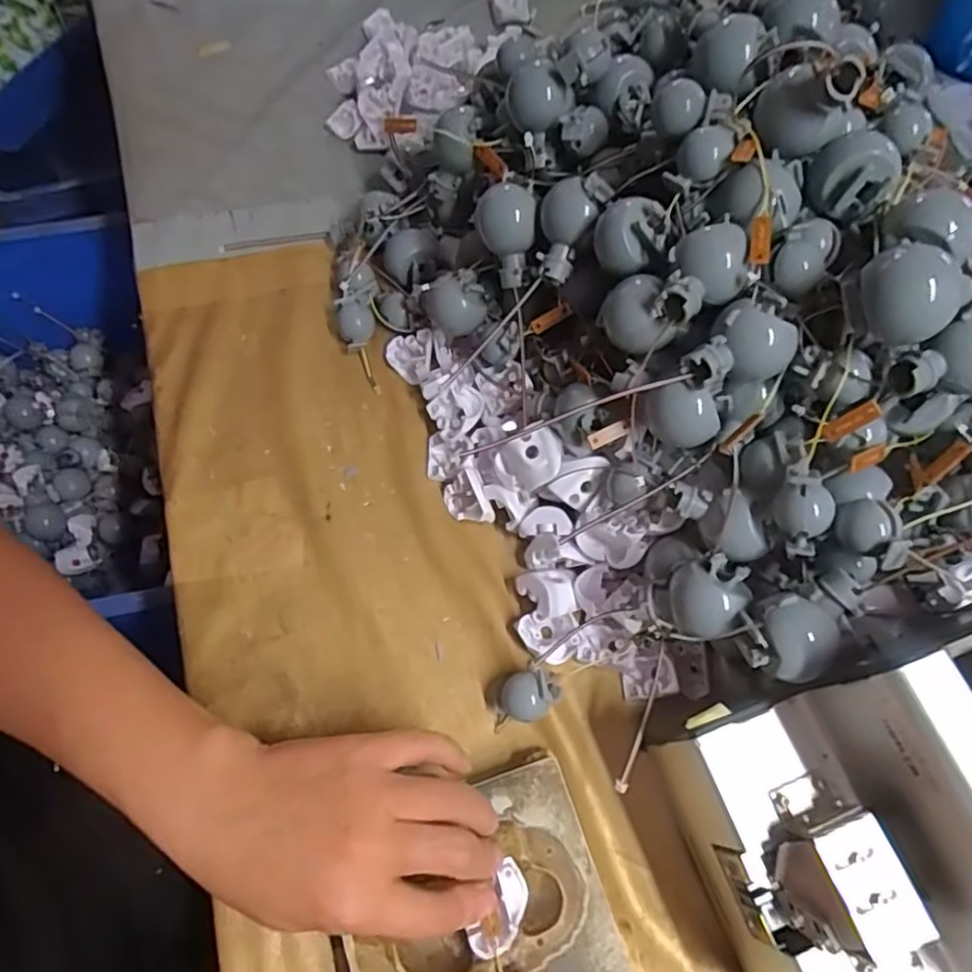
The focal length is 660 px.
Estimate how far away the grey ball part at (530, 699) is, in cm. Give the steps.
Edge pixels: (492, 693), (560, 693)
Actual size ≈ 3.5 cm
Apparent size = 560 - 492 = 68 px
Depth = focal length · actual size / apparent size = 660 · 3.5 / 68 = 34.0 cm
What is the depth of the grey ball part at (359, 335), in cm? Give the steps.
Edge pixels: (368, 265), (369, 385)
Actual size ≈ 7.7 cm
Apparent size = √((369 - 368)² + (385 - 265)²) = 120 px
Depth = focal length · actual size / apparent size = 660 · 7.7 / 120 = 42.4 cm
